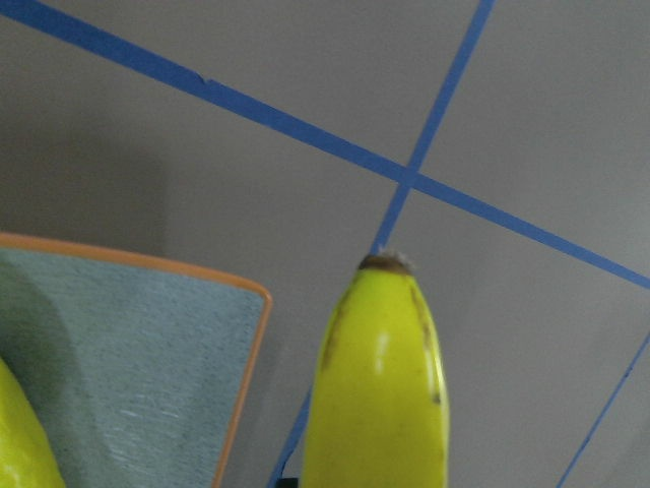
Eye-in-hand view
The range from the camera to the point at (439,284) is 13.4 in.
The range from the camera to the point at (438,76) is 10.8 in.
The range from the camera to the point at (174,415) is 8.7 in.
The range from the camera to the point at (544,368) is 17.6 in.
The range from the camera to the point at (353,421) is 4.3 in.
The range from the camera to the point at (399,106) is 10.6 in.
